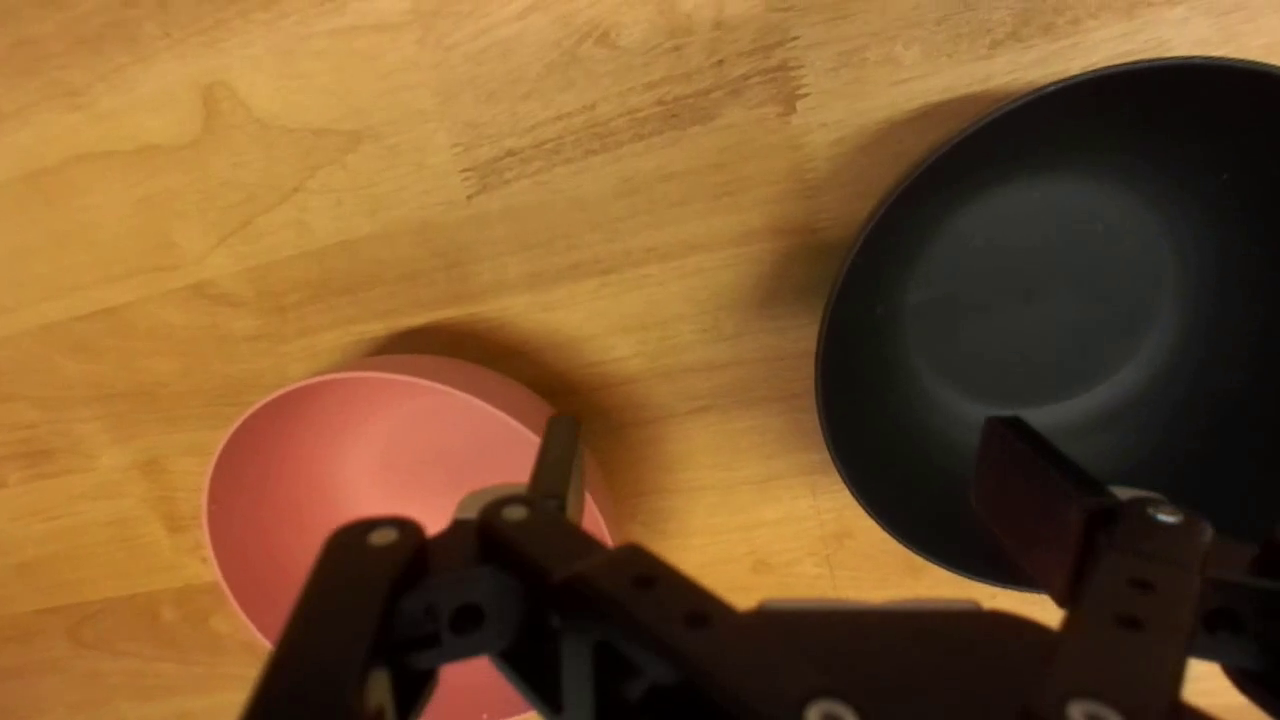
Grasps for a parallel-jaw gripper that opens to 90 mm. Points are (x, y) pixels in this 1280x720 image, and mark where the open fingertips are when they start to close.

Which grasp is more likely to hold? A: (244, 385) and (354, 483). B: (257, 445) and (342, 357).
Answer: A

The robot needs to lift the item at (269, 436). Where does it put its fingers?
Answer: [[227, 365], [377, 485]]

